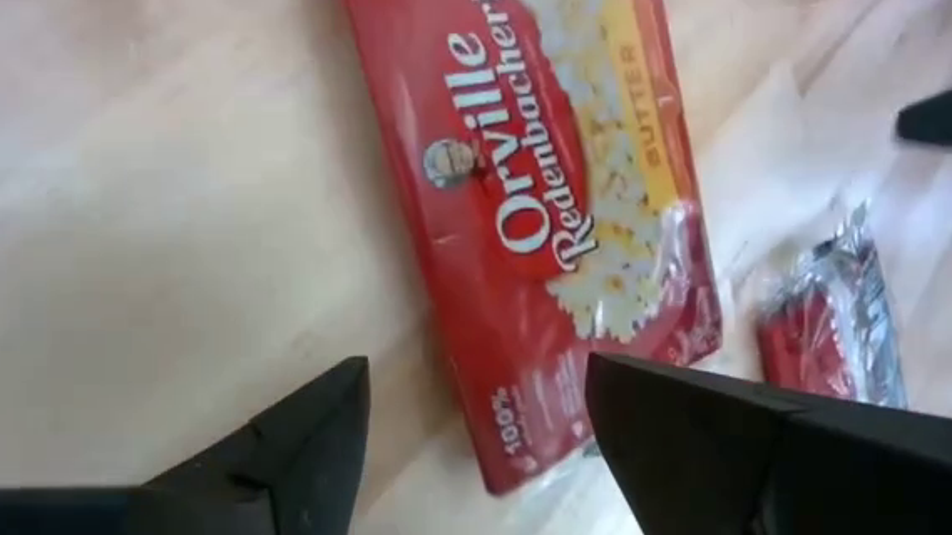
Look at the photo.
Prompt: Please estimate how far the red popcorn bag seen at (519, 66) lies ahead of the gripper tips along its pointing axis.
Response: 2.0 in

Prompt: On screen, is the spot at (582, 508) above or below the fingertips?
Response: below

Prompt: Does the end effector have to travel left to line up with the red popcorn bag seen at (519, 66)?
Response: no

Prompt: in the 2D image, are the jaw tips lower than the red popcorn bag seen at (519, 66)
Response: yes

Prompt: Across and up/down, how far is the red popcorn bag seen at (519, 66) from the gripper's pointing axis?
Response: right 0.5 in and up 2.4 in

